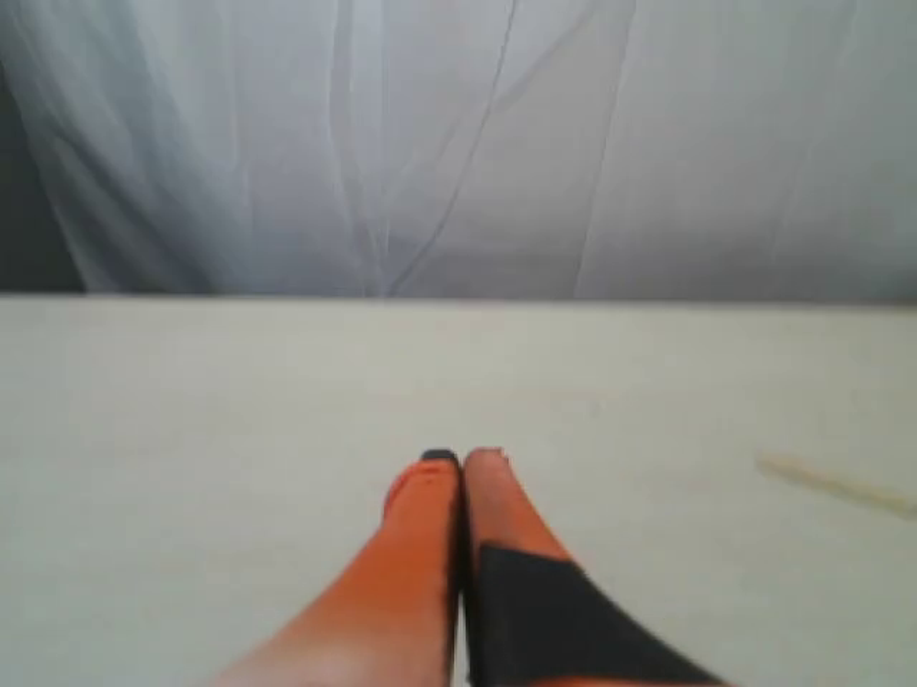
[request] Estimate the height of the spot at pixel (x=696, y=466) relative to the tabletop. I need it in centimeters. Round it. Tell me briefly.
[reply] Its height is 0 cm.
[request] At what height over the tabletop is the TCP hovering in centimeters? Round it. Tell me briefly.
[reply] I'd estimate 26 cm.
